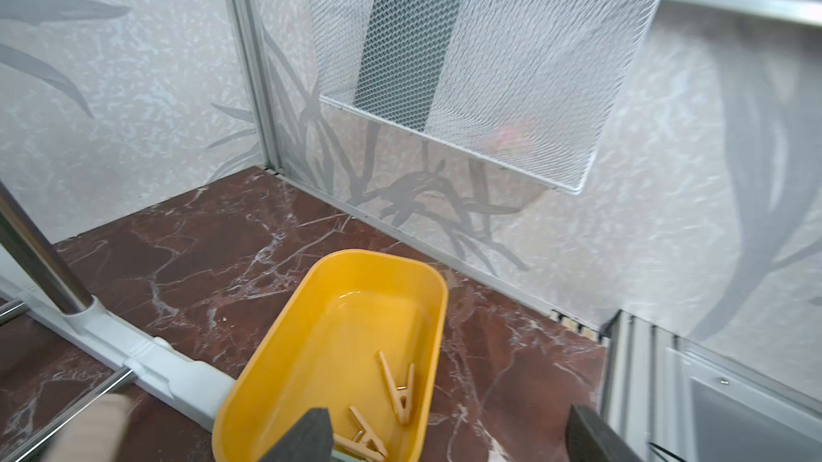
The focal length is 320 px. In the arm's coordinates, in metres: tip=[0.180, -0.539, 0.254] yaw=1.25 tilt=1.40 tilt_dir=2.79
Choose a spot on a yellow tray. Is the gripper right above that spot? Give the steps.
Yellow tray: at (339, 304)
Where the gripper would land: below the image
Error right in the image ≈ -0.107 m
Error up in the image ≈ 0.240 m
Image right, in the arm's axes = (cos(yaw), sin(yaw)) = (cos(1.25), sin(1.25)) = (0.315, 0.949)
Image up, in the arm's axes = (-sin(yaw), cos(yaw)) = (-0.949, 0.315)
Move = error right · image right + error up · image up = -0.107 · (0.315, 0.949) + 0.240 · (-0.949, 0.315) = (-0.261, -0.026) m
Target = tip + move = (0.180, -0.539) + (-0.261, -0.026) = (-0.081, -0.565) m
Distance to move = √((-0.261)² + (-0.026)²) = 0.262 m
Lined up (within 0.02 m)? 0.262 ≥ 0.02, so no
